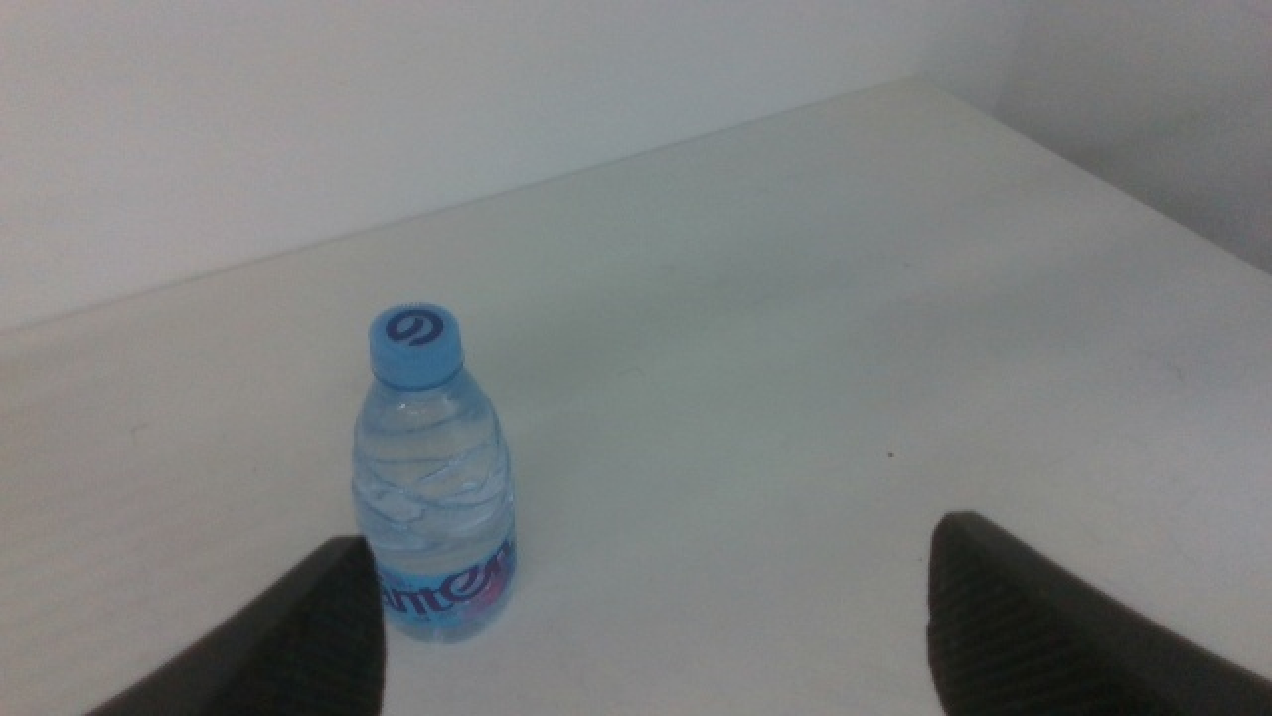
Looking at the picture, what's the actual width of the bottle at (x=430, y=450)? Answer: The bottle at (x=430, y=450) is approximately 6.2cm in width.
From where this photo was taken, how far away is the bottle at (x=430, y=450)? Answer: The bottle at (x=430, y=450) appears at a camera distance of 32.9cm.
